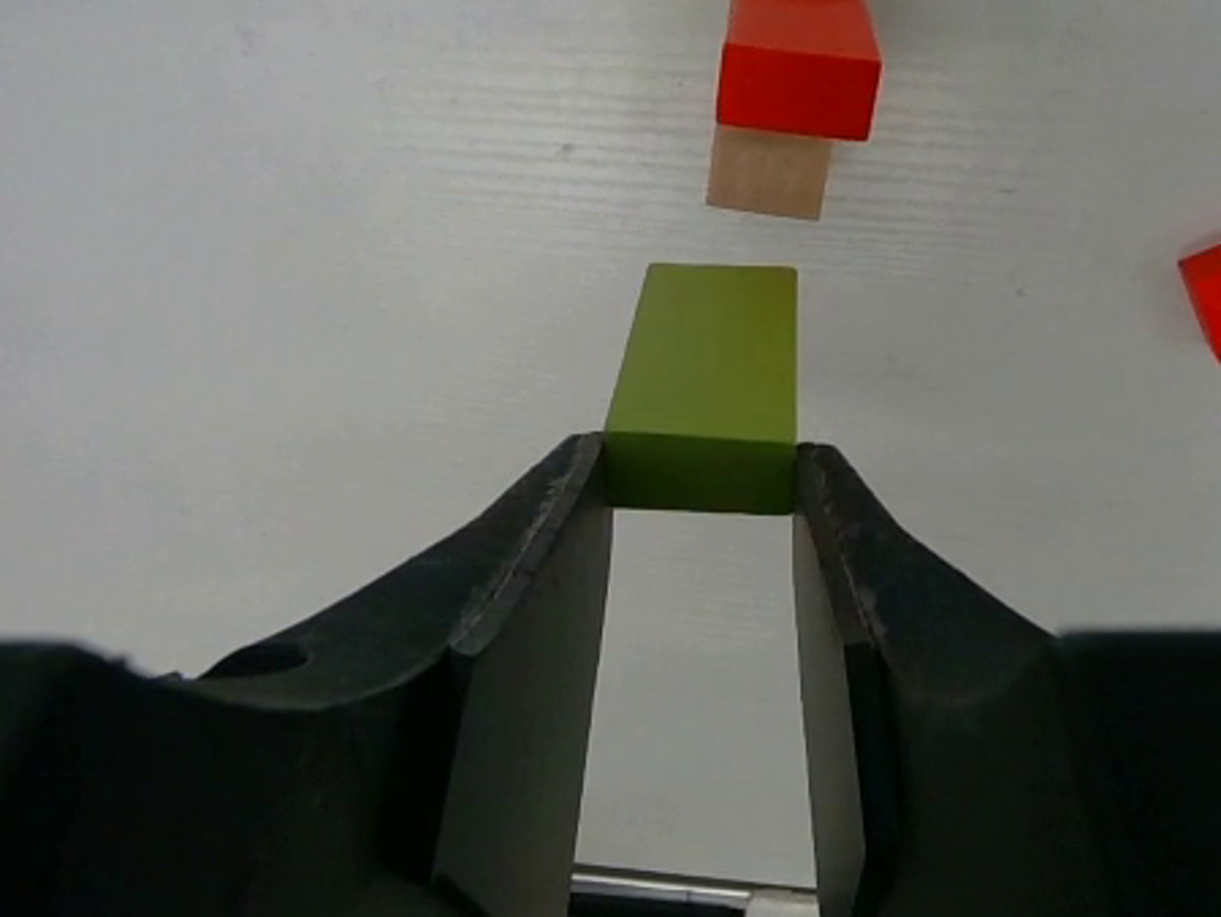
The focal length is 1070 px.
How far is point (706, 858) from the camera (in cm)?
37.2
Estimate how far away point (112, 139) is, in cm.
25.3
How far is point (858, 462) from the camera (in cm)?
28.3
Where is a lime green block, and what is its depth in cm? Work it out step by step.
Position in the image: (704, 408)
Edges: (618, 386), (797, 391)
Span in the image = √((797 − 618)² + (391 − 386)²) = 179 px
Actual span ≈ 2.5 cm
Distance from the camera = focal length × actual span / span in the image = 1070 × 2.5 / 179 = 14.9 cm
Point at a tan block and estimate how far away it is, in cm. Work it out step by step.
Position in the image: (769, 174)
Edges: (713, 164), (826, 180)
Span in the image = √((826 − 713)² + (180 − 164)²) = 114 px
Actual span ≈ 2.4 cm
Distance from the camera = focal length × actual span / span in the image = 1070 × 2.4 / 114 = 22.5 cm
